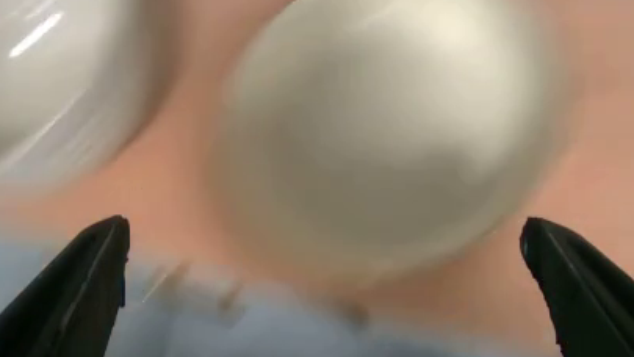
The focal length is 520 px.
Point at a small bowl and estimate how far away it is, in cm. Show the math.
Position in the image: (395, 105)
Edge pixels: (237, 230), (532, 11)
Size in the image = √((532 − 237)² + (230 − 11)²) = 367 px
Physical size ≈ 16.9 cm
Distance from the camera = focal length × physical size ÷ size in the image = 520 × 16.9 ÷ 367 = 23.9 cm
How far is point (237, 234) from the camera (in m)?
0.24
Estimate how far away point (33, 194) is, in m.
0.29
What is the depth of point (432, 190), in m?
0.22
